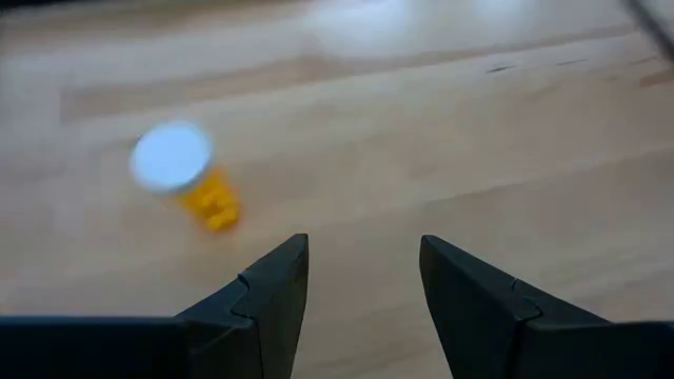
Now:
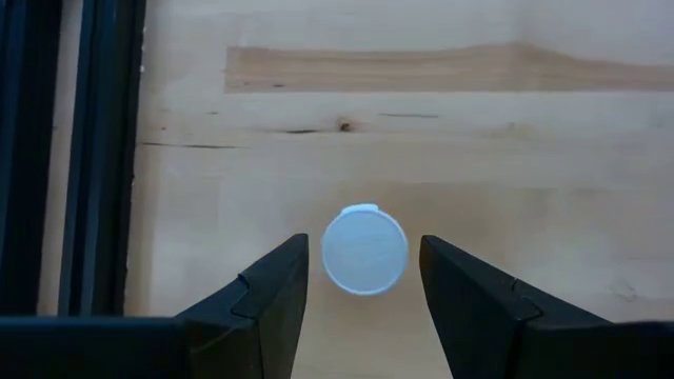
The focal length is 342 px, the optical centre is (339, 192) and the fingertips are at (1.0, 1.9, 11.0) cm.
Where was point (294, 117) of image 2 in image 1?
[126, 130]
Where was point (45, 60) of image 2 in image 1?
out of view
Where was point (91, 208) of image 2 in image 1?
out of view
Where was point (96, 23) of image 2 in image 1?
out of view
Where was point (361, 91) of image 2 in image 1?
[183, 102]
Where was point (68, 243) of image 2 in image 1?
out of view
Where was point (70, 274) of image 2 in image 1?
out of view
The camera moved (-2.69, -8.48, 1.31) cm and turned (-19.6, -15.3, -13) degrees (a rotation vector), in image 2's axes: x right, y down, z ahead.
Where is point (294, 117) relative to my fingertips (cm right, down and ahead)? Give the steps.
In image 1: (126, 130)
Lens distortion: small
Corrected for the turn = (126, 130) rotated by (19.6, 15.3, 13) degrees = (248, -28)
Shift in y = -28 - 117 = -145 px
Pixels from centre = -28 - 192 = -220 px
Depth = (focal length * move down - pixels from centre * move ahead) / shift = (342 * (-8.48) - (-220) * 1.31) / (-145) = (-2900.16 - (-288.2)) / (-145) = -2611.96 / (-145) = 18.0 cm
Right of the camera = (x - centre x) * depth / focal length = (294 - 339) * 18.0 / 342 = -2.4 cm
Down from the camera = (y - centre y) * depth / focal length = (117 - 192) * 18.0 / 342 = -3.9 cm
From the fingertips = (right, down, depth) - fingertips = (-2.4, -3.9, 18.0) - (1.0, 1.9, 11.0) = (-3.4, -5.8, 7.0) cm
Would closing now pinch that exact spot? no
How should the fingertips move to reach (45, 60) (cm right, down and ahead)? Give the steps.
In image 1: out of view, so can't triangulate
Depth by eye ~ 19.8 cm
Right of the camera ~ -17.2 cm
Down from the camera ~ -7.7 cm
From the fingertips = (right, down, depth) - fingertips = (-17.2, -7.7, 19.8) - (1.0, 1.9, 11.0) = (-18.2, -9.6, 8.8) cm
Would closing now pinch that exact spot? no
